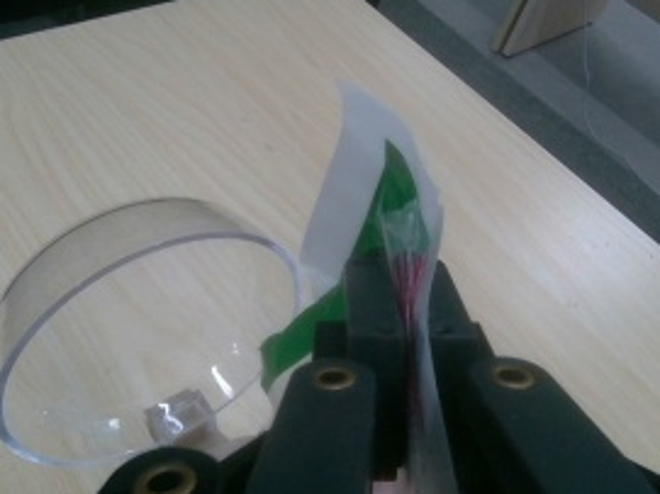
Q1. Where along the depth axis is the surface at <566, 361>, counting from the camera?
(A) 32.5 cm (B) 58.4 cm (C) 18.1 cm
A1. (A)

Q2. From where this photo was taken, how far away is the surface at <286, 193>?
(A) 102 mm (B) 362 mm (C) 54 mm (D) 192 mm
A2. (B)

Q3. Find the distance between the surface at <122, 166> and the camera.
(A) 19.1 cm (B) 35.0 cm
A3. (B)

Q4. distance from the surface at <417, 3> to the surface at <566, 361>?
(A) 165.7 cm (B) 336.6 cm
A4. (A)

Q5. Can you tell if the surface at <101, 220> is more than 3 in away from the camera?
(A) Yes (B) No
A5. (A)

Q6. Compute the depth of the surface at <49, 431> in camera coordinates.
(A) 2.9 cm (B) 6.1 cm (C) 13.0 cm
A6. (C)

